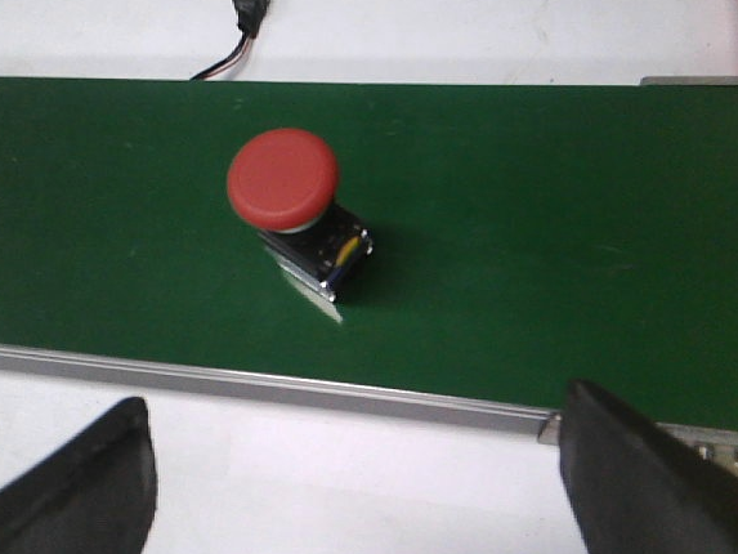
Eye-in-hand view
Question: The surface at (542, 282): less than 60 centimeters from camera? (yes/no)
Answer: Yes.

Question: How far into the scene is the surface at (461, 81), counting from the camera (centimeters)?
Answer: Maybe 37.7 centimeters.

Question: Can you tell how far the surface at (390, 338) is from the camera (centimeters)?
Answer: Estimated at 25.4 centimeters.

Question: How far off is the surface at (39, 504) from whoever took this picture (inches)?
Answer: It's about 3.1 inches away.

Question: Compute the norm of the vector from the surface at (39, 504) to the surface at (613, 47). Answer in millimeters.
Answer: I'd say 380 millimeters.

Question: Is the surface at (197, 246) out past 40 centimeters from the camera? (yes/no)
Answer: No.

